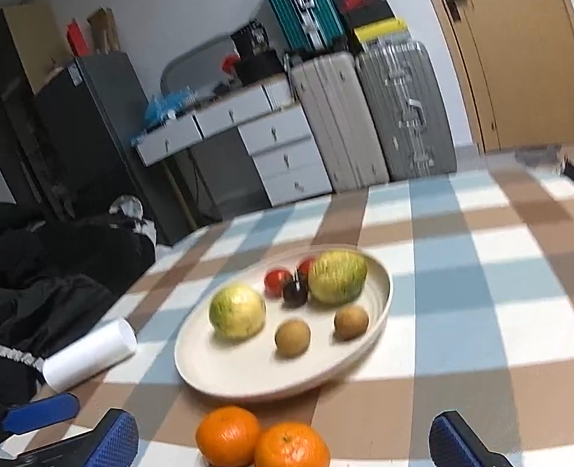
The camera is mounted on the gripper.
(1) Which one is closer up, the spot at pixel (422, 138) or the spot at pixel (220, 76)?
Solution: The spot at pixel (422, 138), by the look of it.
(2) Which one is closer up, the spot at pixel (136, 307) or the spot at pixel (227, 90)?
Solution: The spot at pixel (136, 307), by the look of it.
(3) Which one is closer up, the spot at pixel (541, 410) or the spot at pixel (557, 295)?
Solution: The spot at pixel (541, 410), by the look of it.
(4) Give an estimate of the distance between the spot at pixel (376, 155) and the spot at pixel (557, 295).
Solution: About 163 centimeters.
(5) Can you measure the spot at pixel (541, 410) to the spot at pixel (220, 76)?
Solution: The distance is about 238 centimeters.
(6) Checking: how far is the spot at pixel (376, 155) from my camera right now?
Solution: Looks like 179 centimeters.
